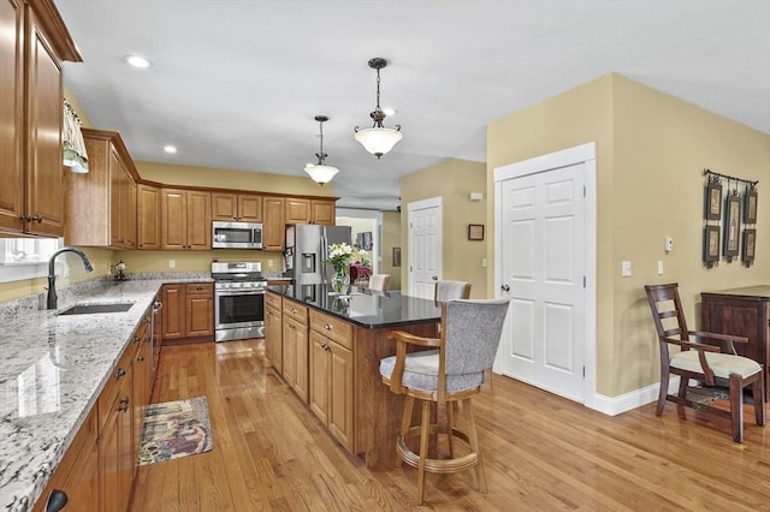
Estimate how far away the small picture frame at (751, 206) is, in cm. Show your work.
Opposite edges: (751, 188), (749, 224)
True span ≈ 38.2 cm
Span in the image = √((751 - 749)² + (224 - 188)²) = 36 px
Focal length ≈ 410 px
Distance = focal length × true span / span in the image = 410 × 38.2 / 36 = 435.1 cm
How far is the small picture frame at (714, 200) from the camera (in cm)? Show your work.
Opposite edges: (714, 180), (712, 220)
True span ≈ 37.8 cm
Span in the image = √((714 - 712)² + (220 - 180)²) = 40 px
Distance = focal length × true span / span in the image = 410 × 37.8 / 40 = 387.4 cm
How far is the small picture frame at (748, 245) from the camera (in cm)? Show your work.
Opposite edges: (749, 228), (747, 266)
True span ≈ 40.5 cm
Span in the image = √((749 - 747)² + (266 - 228)²) = 38 px
Distance = focal length × true span / span in the image = 410 × 40.5 / 38 = 437.0 cm
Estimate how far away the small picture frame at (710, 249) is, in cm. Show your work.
Opposite edges: (712, 224), (710, 267)
True span ≈ 40.4 cm
Span in the image = √((712 - 710)² + (267 - 224)²) = 43 px
Distance = focal length × true span / span in the image = 410 × 40.4 / 43 = 385.2 cm
